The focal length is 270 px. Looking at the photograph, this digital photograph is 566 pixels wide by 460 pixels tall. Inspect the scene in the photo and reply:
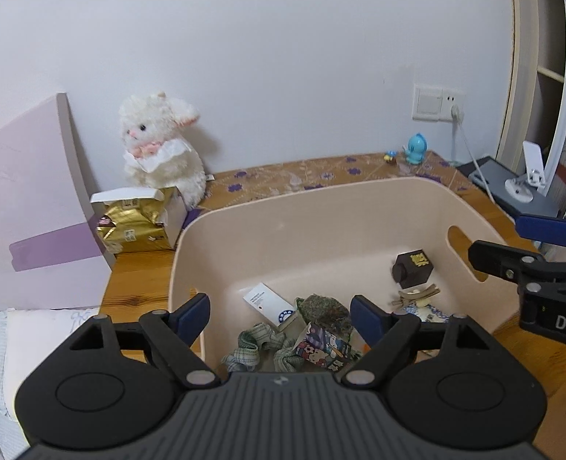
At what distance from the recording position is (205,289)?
273 mm

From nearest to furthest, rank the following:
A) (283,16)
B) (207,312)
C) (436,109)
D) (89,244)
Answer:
(207,312), (283,16), (89,244), (436,109)

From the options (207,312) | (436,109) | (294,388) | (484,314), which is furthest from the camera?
(436,109)

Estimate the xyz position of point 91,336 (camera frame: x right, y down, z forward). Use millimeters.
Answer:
(-70, 39, 75)

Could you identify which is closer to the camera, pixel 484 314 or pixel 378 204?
pixel 484 314

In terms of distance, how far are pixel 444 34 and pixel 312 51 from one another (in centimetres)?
34.7

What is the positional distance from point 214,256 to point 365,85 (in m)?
0.481

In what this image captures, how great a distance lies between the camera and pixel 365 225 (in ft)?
1.045

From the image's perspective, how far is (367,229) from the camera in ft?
1.057

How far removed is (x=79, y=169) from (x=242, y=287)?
464 millimetres

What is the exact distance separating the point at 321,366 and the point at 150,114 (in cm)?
44.5

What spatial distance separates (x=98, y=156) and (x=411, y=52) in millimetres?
746

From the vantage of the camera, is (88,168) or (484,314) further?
(88,168)

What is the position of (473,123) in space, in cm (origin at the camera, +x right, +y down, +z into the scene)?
(55.0, -30.8, 60.0)

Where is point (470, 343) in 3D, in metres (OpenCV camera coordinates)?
(0.068, 0.040, 0.074)

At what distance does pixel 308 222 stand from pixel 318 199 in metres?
0.028

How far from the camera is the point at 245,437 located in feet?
0.133

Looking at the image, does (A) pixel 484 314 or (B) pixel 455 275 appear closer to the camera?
(A) pixel 484 314

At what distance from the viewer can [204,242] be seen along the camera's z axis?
0.271 meters

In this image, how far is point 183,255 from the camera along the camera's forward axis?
0.232m

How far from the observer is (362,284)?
1.055 feet

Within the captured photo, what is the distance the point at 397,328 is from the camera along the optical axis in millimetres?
85

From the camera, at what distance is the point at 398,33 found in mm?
438
